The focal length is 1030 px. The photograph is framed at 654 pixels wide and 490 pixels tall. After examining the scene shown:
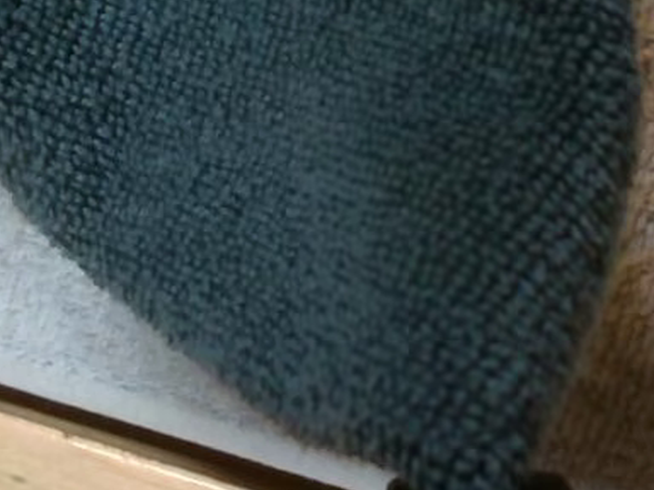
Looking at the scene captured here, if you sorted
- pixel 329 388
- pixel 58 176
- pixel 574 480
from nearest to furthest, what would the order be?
1. pixel 329 388
2. pixel 58 176
3. pixel 574 480

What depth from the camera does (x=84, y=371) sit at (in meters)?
0.187

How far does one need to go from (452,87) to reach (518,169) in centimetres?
1.4

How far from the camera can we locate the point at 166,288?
138 millimetres

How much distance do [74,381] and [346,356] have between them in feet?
0.274

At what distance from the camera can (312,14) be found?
0.138 metres

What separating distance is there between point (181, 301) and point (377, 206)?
2.9cm

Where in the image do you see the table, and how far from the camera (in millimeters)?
(33,478), 196 millimeters

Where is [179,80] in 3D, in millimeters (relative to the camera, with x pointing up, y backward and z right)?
(22, -143, -20)

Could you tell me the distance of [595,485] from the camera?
0.172 meters

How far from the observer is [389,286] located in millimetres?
122

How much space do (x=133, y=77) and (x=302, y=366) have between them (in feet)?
0.161

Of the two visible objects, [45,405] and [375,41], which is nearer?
[375,41]

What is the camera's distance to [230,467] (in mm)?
187

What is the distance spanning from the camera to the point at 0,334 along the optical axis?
188 millimetres

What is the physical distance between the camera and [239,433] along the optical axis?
18.5cm

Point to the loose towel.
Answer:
[292,101]

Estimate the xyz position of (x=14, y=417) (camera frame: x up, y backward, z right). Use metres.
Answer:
(-0.031, -0.193, -0.055)

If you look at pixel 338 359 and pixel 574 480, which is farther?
pixel 574 480
